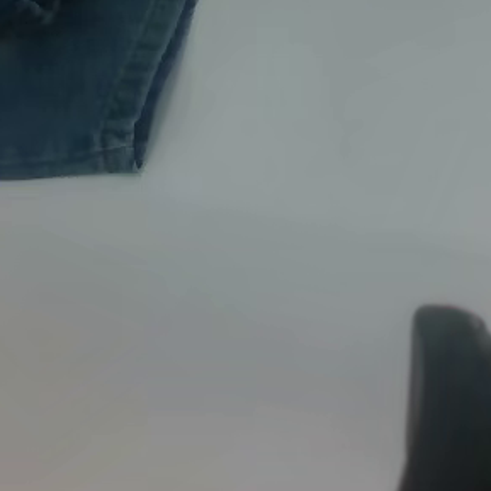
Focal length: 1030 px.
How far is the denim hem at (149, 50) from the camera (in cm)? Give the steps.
Physical size ≈ 2.4 cm
Edges: (133, 45), (173, 58)
Size in pixels = √((173 − 133)² + (58 − 45)²) = 42 px
Depth = focal length × physical size / size in pixels = 1030 × 2.4 / 42 = 58.9 cm
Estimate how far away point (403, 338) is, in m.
0.469
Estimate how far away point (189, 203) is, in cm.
51.6
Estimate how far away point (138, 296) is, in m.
0.482
